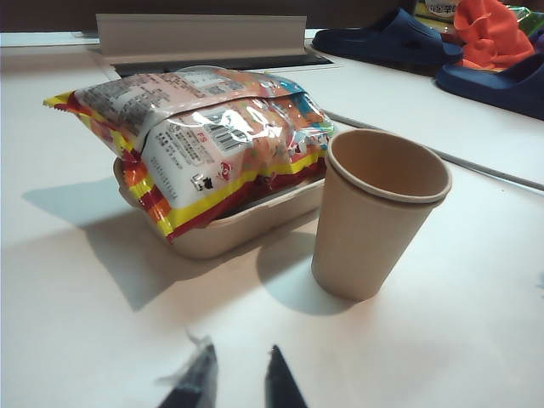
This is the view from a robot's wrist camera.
> Depth-wise, which is further back, the spot at pixel (219, 268) or the spot at pixel (57, 384)?
spot at pixel (219, 268)
> What depth would a depth sensor at the camera report for the spot at pixel (84, 291) (inches)? Just the number.
9.6
> Which is the more faraway one, the spot at pixel (334, 347) or the spot at pixel (294, 155)?
spot at pixel (294, 155)
> Compare the spot at pixel (44, 21) with the spot at pixel (88, 191): which one is closer to the camera?
spot at pixel (88, 191)
